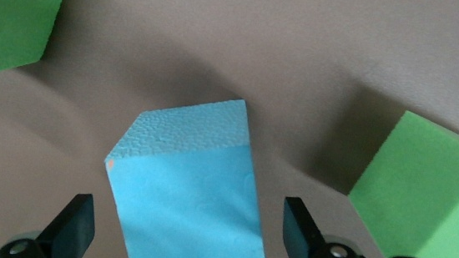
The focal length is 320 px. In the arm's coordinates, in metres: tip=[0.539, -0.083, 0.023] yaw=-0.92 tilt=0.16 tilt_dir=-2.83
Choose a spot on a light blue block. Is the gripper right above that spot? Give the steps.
Light blue block: pixel (187, 195)
Spot straight below the gripper: (189, 212)
Gap right in the picture ≈ 0.003 m
Gap up in the picture ≈ 0.028 m
Picture right, in the arm's axes = (cos(yaw), sin(yaw)) = (cos(-0.92), sin(-0.92)) = (0.606, -0.796)
Picture up, in the arm's axes = (-sin(yaw), cos(yaw)) = (0.796, 0.606)
Move = gap right × picture right + gap up × picture up = 0.003 × (0.606, -0.796) + 0.028 × (0.796, 0.606) = (0.024, 0.015) m
Goal = tip + move = (0.539, -0.083) + (0.024, 0.015) = (0.563, -0.068) m
Length of the move = √(0.024² + 0.015²) = 0.028 m
Lined up (within 0.02 m)? 0.028 ≥ 0.02, so no
